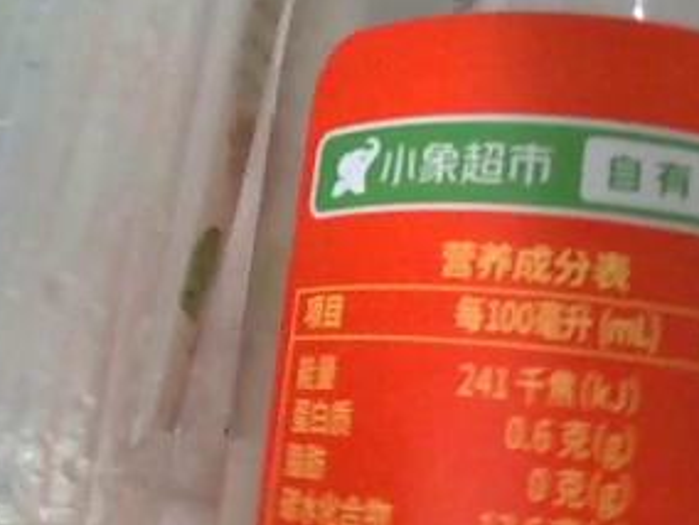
(1) Tell me how far into the scene the spot at (291, 38) sits, measured from the camera. (in inches) Roughly is fine. Reply in plain English.
Solution: That's 5 inches.
(2) Tell me how far into the scene the spot at (116, 38) sits, measured from the camera. (in inches) Roughly is fine. Reply in plain English.
Solution: That's 5 inches.
(3) Tell me how far into the scene the spot at (18, 70) sits, measured from the camera. (in inches) Roughly is fine. Reply in plain English.
Solution: That's 5 inches.
(4) Tell me how far into the scene the spot at (518, 75) sits, measured from the camera. (in inches) Roughly is fine. Reply in plain English.
Solution: That's 3 inches.
(5) Tell me how far into the scene the spot at (99, 331) sits, measured from the camera. (in inches) Roughly is fine. Reply in plain English.
Solution: That's 5 inches.
(6) Tell me how far into the scene the spot at (402, 321) sits, measured from the camera. (in inches) Roughly is fine. Reply in plain English.
Solution: That's 3 inches.
